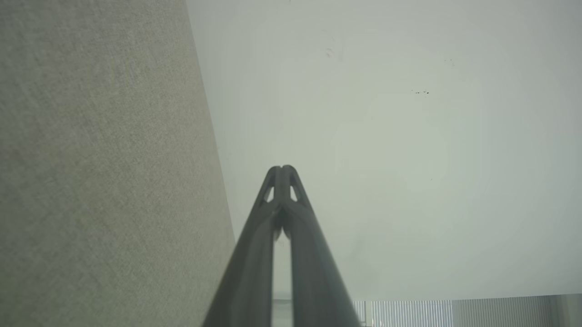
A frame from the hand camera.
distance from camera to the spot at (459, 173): 65.7 cm.
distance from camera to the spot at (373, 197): 75.7 cm.
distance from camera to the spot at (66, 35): 13.0 cm.
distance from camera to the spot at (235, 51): 51.7 cm.
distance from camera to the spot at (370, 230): 80.5 cm.
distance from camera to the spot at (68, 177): 13.5 cm.
